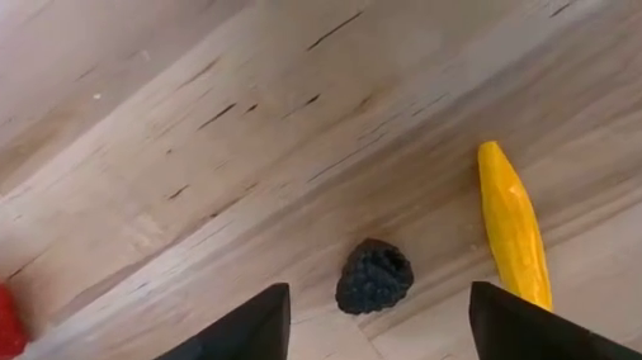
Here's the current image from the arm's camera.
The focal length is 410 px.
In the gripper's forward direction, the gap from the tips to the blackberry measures 2 cm.
